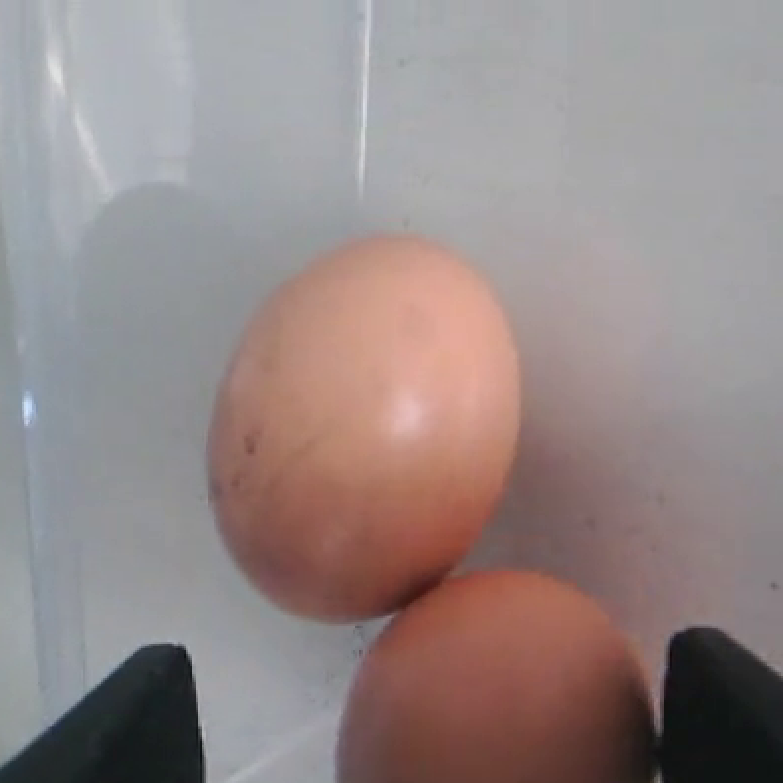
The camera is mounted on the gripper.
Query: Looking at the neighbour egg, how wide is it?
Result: Looks like 4 cm.
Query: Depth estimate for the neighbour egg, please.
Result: About 12 cm from the camera.
